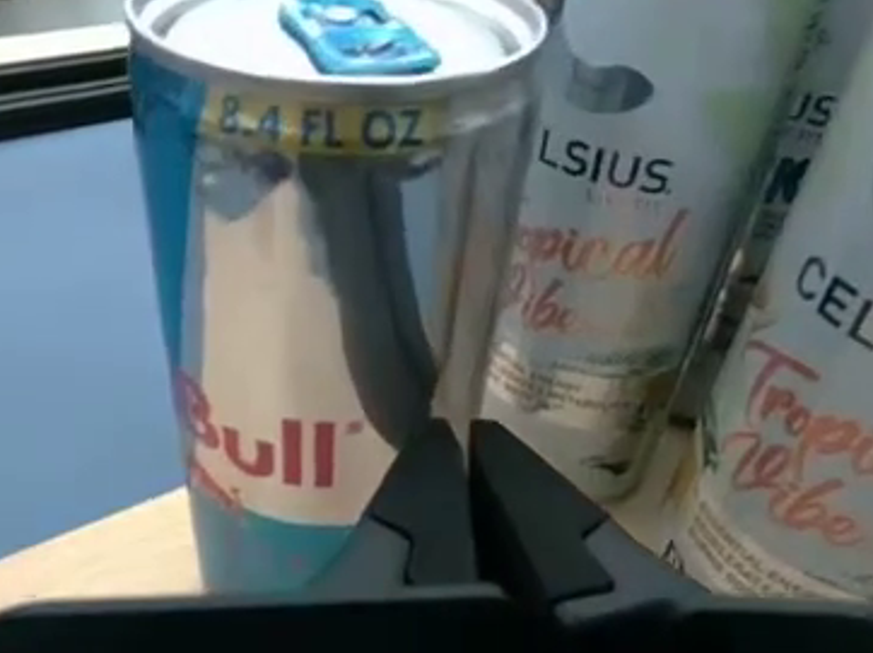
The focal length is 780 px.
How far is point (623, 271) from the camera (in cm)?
16.2
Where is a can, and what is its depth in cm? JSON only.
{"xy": [331, 61], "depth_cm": 9.2}
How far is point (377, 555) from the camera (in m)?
0.07
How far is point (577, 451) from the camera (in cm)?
19.2
